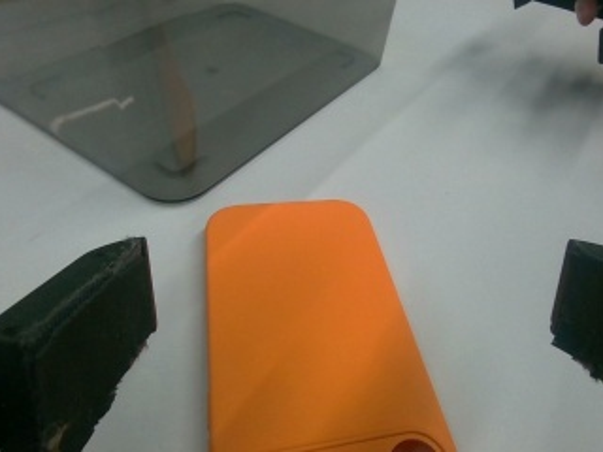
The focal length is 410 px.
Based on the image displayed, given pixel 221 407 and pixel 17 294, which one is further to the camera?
pixel 17 294

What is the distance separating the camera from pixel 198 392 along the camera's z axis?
0.145 metres

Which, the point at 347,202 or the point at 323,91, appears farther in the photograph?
the point at 323,91

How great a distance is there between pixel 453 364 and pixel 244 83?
0.152 meters

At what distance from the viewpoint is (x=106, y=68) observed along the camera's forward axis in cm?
15.5

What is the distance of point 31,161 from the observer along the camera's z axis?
21.5 centimetres

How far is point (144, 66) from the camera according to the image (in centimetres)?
14.8

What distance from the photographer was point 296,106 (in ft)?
0.793

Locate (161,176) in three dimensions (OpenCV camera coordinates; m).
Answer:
(-0.064, -0.023, 0.189)

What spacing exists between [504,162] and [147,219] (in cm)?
21.0

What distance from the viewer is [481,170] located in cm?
24.4

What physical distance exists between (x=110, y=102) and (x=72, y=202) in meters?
0.058

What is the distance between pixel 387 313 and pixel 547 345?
74 mm

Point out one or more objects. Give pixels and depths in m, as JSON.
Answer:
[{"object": "box", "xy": [170, 83], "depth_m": 0.157}, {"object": "case", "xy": [313, 319], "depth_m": 0.154}]

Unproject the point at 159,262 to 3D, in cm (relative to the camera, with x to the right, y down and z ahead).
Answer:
(-6.2, 1.6, 18.0)

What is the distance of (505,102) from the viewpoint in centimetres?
30.1

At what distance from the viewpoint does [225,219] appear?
0.184m

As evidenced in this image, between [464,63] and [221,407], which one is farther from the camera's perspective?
[464,63]
